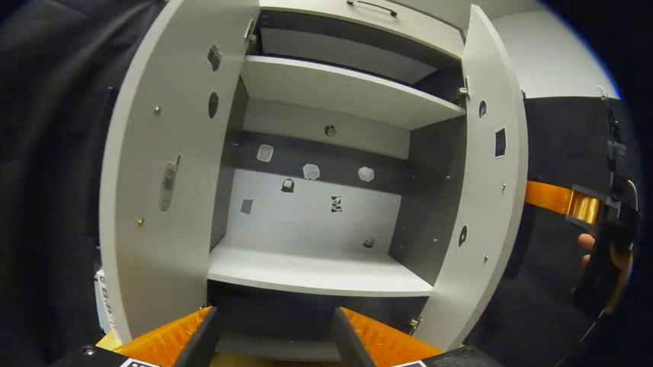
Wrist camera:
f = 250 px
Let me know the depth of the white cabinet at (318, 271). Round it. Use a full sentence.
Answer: Looking through the camera, the white cabinet at (318, 271) is about 17 in away.
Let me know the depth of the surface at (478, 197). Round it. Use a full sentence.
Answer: Looking through the camera, the surface at (478, 197) is about 15 in away.
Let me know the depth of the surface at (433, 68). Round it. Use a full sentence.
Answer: Looking through the camera, the surface at (433, 68) is about 21 in away.
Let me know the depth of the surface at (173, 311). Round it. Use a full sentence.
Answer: Looking through the camera, the surface at (173, 311) is about 7 in away.
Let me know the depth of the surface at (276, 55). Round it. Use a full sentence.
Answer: Looking through the camera, the surface at (276, 55) is about 24 in away.
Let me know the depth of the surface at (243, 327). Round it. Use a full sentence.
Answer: Looking through the camera, the surface at (243, 327) is about 16 in away.
